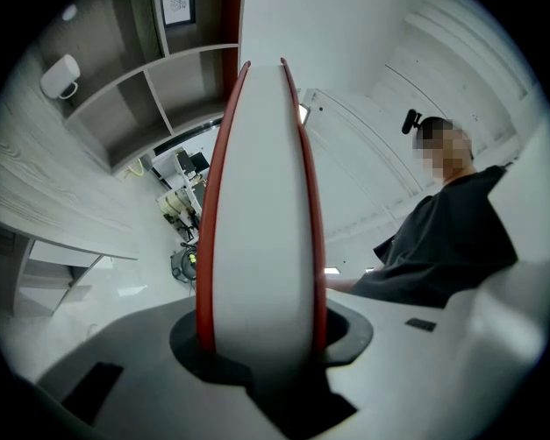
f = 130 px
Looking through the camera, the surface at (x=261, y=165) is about 0.074 m away.
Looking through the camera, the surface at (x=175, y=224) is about 2.535 m away.
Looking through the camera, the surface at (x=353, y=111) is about 1.317 m away.
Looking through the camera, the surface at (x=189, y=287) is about 1.668 m away.
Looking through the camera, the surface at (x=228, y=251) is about 0.062 m away.
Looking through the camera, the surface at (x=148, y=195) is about 1.930 m away.
